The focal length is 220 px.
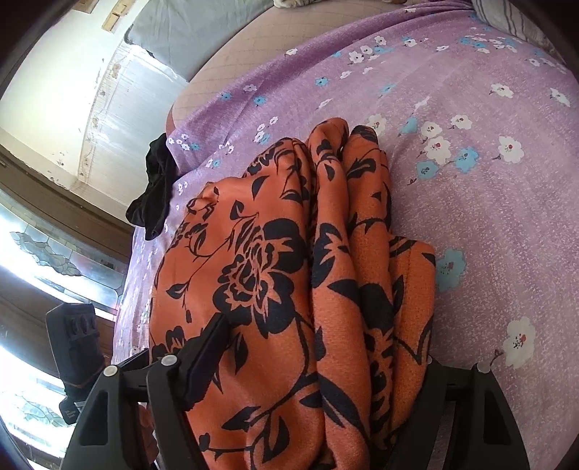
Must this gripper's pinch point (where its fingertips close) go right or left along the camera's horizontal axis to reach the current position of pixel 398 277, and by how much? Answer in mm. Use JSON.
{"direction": "right", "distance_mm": 45}

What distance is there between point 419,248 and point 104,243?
1.435 meters

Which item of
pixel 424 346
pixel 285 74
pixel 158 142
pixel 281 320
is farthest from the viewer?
pixel 158 142

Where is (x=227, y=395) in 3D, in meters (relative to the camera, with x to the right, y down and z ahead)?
(-0.034, 0.071, 0.092)

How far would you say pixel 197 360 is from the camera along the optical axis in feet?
0.247

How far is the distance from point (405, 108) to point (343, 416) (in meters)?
0.228

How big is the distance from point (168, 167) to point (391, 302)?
681 mm

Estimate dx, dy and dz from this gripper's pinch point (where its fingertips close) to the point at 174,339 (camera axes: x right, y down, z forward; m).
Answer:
(-0.095, 0.030, 0.019)

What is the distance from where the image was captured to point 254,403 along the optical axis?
83 millimetres

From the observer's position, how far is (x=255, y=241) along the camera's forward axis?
128mm

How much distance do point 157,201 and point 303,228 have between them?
0.611 metres

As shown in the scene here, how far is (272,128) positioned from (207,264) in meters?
0.263

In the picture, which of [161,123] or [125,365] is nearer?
[125,365]

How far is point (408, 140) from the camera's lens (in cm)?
13.9

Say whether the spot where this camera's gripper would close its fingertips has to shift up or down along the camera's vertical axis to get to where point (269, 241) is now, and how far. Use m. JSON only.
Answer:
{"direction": "up", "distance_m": 0.044}

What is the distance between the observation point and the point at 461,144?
107mm

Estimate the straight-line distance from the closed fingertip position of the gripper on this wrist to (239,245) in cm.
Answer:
6.1

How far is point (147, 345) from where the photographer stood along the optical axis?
0.314m

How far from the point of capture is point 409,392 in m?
0.064

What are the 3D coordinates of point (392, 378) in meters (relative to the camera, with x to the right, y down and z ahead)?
(0.039, 0.049, 0.072)

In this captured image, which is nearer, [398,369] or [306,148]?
[398,369]

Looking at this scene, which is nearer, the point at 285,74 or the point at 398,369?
the point at 398,369

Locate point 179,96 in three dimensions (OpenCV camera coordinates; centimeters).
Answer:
(-32.1, -44.8, 44.6)

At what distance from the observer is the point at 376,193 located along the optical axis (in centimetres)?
10.6

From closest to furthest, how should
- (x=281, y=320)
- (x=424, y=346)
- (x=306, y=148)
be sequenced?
(x=424, y=346), (x=281, y=320), (x=306, y=148)

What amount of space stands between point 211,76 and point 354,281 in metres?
0.547

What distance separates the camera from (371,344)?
0.252 feet
